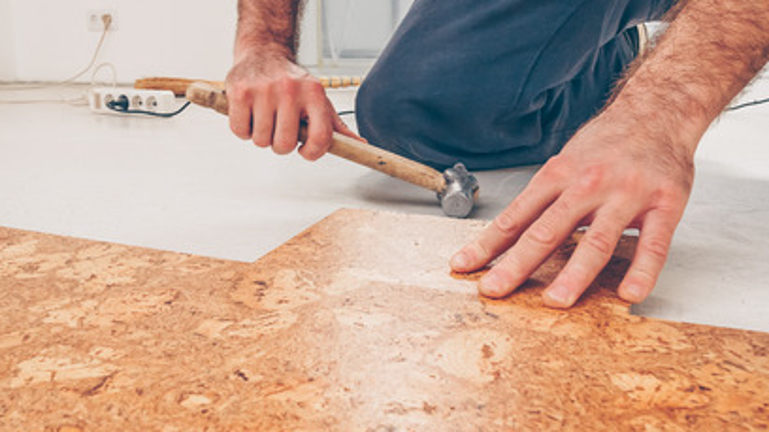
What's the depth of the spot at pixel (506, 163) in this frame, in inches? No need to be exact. Looks like 45 in.
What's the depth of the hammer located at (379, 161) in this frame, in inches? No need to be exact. Looks like 34 in.
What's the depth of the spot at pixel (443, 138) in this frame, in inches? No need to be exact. Looks like 43 in.
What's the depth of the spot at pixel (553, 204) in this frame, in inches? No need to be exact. Looks like 23 in.
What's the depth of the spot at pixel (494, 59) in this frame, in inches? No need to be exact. Looks like 40 in.
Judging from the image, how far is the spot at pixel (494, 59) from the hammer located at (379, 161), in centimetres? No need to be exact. They're about 27 cm apart.
